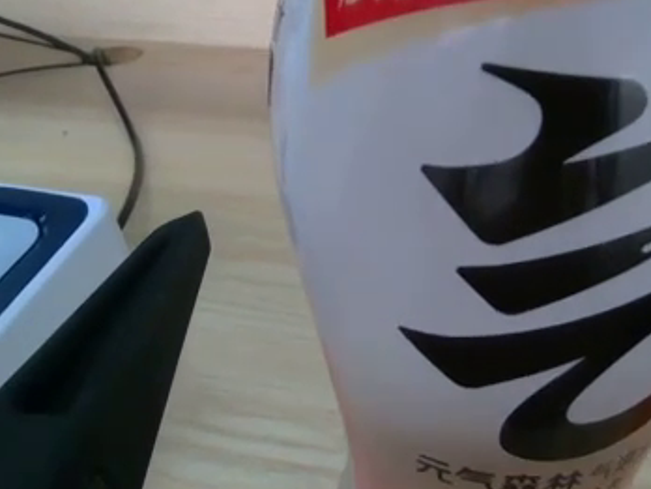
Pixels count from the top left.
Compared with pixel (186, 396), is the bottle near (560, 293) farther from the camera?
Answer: No
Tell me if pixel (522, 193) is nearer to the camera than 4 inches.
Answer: Yes
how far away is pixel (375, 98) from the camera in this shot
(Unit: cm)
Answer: 5.4 centimeters
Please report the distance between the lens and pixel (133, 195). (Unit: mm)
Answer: 345 millimeters
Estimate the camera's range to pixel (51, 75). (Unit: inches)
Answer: 19.8 inches
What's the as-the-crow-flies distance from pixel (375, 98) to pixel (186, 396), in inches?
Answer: 7.7 inches
